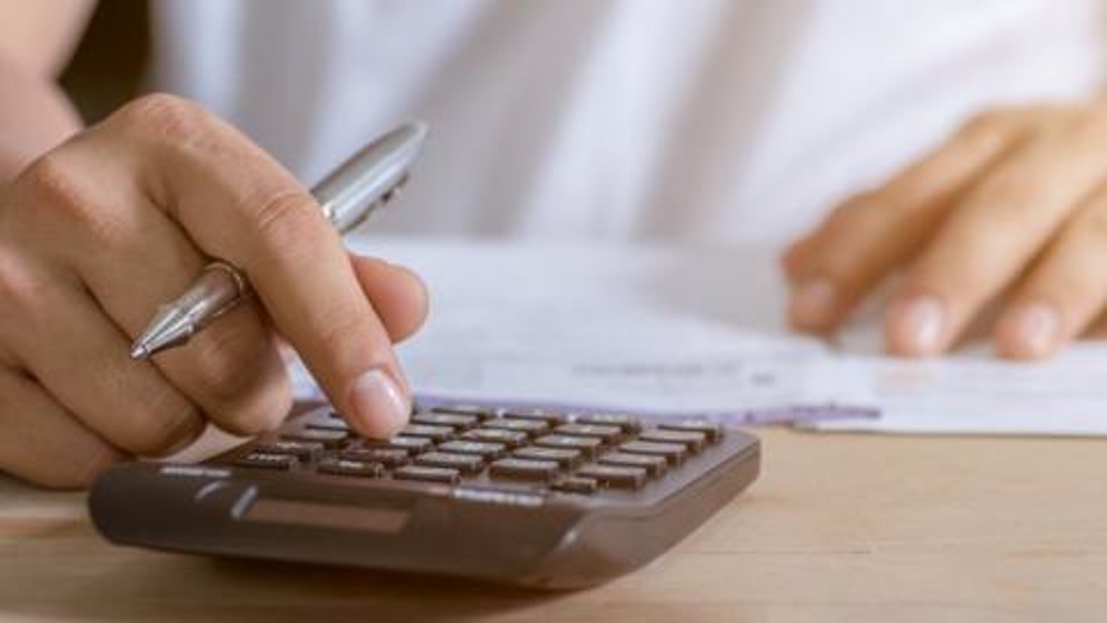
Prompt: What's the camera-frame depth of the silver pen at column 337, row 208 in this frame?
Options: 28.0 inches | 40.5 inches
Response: 28.0 inches

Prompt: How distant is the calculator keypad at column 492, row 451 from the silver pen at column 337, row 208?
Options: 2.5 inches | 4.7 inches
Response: 4.7 inches

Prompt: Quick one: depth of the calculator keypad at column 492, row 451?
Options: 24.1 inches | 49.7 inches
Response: 24.1 inches

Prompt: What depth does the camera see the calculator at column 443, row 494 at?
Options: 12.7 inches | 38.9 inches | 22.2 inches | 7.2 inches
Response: 22.2 inches

